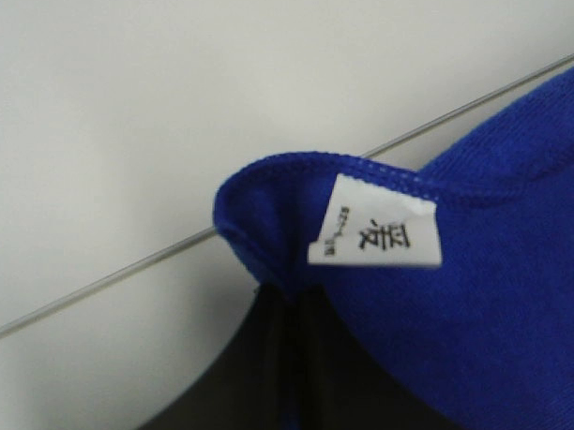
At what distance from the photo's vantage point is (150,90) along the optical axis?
232 mm

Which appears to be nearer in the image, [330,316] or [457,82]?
[330,316]

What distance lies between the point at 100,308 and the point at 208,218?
5.5cm

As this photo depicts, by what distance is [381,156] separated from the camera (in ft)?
0.716

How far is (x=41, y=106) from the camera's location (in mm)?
226

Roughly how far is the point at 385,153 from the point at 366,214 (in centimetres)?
8.4

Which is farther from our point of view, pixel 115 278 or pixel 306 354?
pixel 115 278

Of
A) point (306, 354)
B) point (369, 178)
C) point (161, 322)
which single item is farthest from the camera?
point (161, 322)

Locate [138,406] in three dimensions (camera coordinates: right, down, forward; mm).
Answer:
(-53, 68, 170)

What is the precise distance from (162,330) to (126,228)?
48 mm

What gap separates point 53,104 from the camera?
227 mm

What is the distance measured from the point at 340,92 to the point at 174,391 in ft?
0.517

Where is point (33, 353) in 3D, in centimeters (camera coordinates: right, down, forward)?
(-9.5, 5.2, 17.7)

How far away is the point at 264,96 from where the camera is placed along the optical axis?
233 mm

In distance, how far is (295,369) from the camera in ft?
0.363

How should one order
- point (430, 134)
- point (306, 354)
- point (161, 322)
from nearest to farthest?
point (306, 354)
point (161, 322)
point (430, 134)

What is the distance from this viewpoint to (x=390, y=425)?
0.063m

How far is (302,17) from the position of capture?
0.258 m

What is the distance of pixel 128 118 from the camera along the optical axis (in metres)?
0.225

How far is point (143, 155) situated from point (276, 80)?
0.256ft

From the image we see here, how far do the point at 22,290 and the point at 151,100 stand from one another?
10.4cm

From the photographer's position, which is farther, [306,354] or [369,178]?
[369,178]

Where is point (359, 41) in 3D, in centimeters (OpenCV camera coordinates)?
(4.0, -9.5, 25.1)
